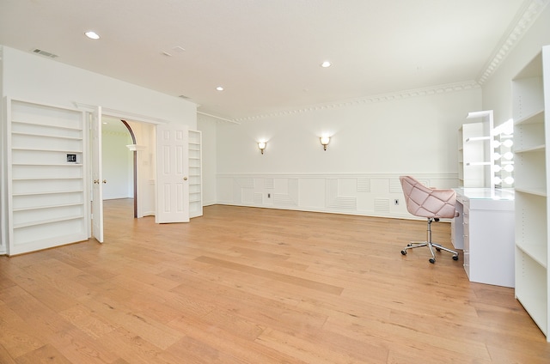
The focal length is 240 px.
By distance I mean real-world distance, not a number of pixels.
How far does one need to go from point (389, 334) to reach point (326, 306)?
1.53 feet

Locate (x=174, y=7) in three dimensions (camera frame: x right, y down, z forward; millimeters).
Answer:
(-1050, -1833, 2467)

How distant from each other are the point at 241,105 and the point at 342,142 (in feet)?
9.05

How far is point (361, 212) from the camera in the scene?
18.4ft

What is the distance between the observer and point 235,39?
3.08 m

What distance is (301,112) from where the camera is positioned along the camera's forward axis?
21.2 feet

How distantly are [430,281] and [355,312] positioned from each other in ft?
3.36

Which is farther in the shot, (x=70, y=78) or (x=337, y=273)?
(x=70, y=78)

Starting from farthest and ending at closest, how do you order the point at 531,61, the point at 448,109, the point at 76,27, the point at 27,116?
1. the point at 448,109
2. the point at 27,116
3. the point at 76,27
4. the point at 531,61

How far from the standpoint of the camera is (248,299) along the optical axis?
1973 mm

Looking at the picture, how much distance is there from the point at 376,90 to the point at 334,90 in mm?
903

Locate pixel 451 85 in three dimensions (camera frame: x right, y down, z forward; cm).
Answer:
(352, -193, 470)

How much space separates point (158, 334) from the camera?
5.06 ft

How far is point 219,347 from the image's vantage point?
1.42 m

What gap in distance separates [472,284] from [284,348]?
1.94m

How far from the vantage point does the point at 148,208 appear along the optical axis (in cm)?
602

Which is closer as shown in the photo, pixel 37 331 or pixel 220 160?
pixel 37 331

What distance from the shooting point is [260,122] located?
7.13m

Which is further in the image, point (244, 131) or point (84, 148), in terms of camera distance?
point (244, 131)

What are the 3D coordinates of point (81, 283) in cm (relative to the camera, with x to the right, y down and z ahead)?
(-188, 99, 228)

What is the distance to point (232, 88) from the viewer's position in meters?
4.90

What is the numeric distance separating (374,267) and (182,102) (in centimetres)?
527

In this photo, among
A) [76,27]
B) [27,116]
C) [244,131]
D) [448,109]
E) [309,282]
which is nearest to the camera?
[309,282]
